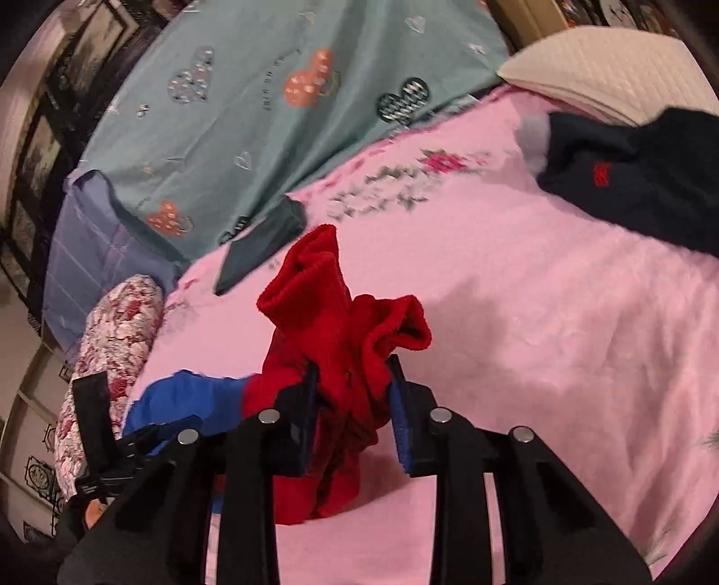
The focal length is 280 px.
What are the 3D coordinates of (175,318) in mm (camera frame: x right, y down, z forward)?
(-516, 70, 670)

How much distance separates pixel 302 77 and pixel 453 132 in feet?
1.17

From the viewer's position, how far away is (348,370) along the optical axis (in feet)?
0.35

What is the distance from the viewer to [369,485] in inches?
5.78

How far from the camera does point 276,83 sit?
48.8 cm

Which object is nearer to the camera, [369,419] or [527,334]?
[369,419]

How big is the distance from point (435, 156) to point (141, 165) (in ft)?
2.59

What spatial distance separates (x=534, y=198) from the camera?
0.26 metres

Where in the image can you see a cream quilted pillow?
[606, 67]

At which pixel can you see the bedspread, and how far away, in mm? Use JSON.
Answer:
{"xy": [539, 338], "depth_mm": 153}

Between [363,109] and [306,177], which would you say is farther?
[306,177]

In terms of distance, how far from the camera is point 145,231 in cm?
70.4

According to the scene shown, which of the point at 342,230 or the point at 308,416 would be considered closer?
the point at 308,416

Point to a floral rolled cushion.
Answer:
(112,351)

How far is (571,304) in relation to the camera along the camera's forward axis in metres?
0.15

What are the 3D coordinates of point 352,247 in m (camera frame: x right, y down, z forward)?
(-0.005, -0.061, 0.365)

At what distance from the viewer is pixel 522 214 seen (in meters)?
0.25

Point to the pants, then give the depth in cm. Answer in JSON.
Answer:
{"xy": [341, 341], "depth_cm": 11.0}

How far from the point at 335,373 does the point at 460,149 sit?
456 mm

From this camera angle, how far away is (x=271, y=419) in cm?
7.4

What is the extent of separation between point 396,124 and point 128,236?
86.8cm
